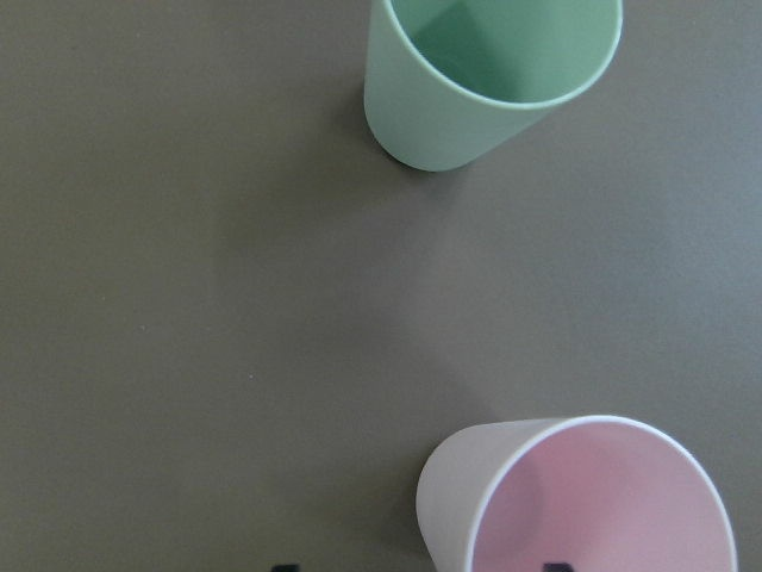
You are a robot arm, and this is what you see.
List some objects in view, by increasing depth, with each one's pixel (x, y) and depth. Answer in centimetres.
- light green cup: [448, 82]; 15.3 cm
- pink cup: [433, 516]; 18.5 cm

